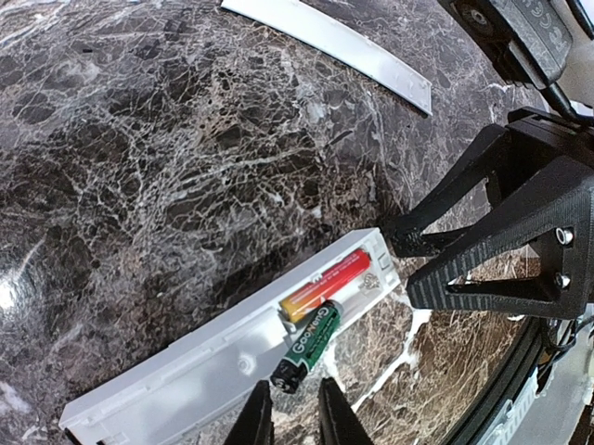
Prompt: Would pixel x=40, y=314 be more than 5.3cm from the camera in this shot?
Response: yes

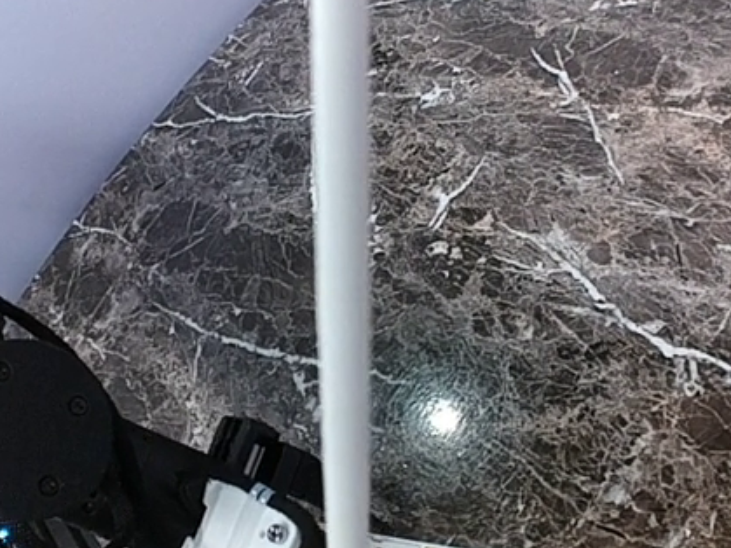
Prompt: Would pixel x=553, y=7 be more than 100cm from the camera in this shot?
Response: no

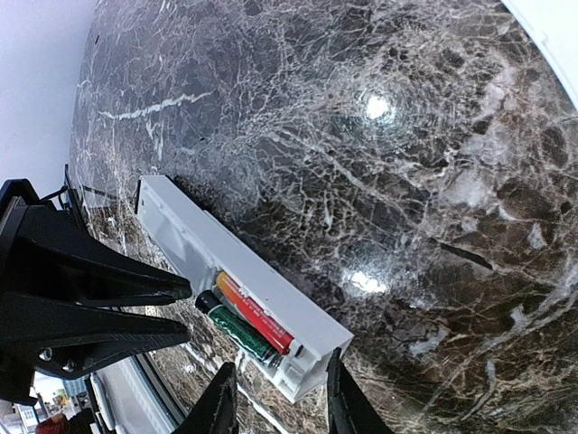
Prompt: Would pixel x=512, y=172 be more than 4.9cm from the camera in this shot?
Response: yes

